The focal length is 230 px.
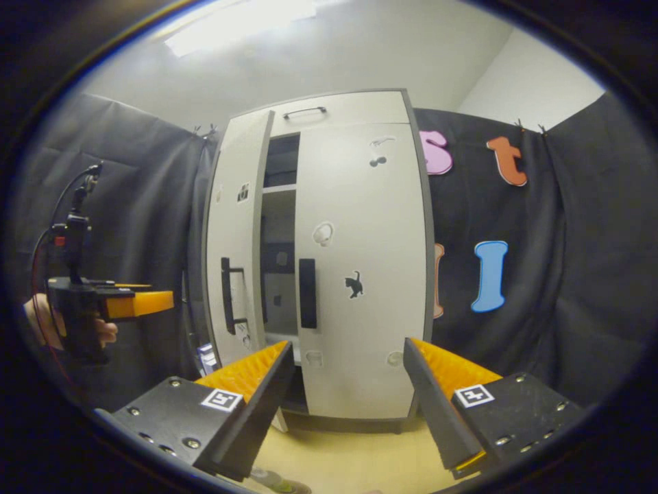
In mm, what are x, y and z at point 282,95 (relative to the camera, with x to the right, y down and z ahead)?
(-468, -1609, 1563)

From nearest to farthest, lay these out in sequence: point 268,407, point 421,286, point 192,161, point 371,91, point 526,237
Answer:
1. point 268,407
2. point 421,286
3. point 371,91
4. point 526,237
5. point 192,161

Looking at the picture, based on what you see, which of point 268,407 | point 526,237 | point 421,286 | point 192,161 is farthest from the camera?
point 192,161

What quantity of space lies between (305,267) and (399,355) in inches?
10.33

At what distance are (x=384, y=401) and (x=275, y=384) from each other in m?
0.413

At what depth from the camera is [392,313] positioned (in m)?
0.370

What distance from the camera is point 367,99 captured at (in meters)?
0.443

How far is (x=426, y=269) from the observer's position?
1.200ft

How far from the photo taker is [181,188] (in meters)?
0.861

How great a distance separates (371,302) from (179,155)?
1.101 m

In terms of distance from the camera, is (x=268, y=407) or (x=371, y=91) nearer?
(x=268, y=407)

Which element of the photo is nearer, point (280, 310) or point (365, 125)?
point (365, 125)

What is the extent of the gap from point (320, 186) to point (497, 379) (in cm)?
42.5

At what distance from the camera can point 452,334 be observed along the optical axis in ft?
2.309

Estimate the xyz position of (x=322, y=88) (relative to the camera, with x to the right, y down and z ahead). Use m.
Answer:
(-0.097, -1.644, 1.513)

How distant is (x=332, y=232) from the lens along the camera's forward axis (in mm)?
404

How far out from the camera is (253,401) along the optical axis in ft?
0.227

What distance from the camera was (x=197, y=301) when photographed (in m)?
0.844

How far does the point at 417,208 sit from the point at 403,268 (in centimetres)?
13.0

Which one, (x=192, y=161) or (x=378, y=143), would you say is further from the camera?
(x=192, y=161)

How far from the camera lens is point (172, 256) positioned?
0.814 m

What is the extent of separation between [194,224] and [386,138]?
91.9cm

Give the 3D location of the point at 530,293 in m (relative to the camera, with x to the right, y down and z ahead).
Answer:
(0.844, 0.222, 0.617)
